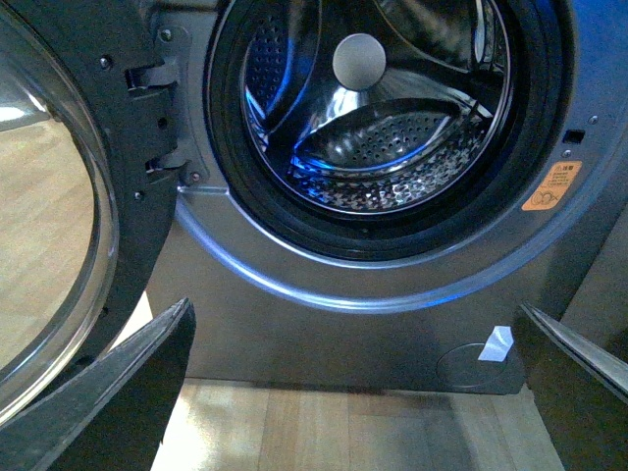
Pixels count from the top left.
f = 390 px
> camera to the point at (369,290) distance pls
About 55.9 centimetres from the camera.
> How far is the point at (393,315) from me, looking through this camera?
Approximately 58.0 centimetres.
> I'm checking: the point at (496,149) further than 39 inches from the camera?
No.
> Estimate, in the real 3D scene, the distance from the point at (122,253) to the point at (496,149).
Somewhere around 45.5 centimetres.
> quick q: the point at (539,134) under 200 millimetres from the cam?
No.
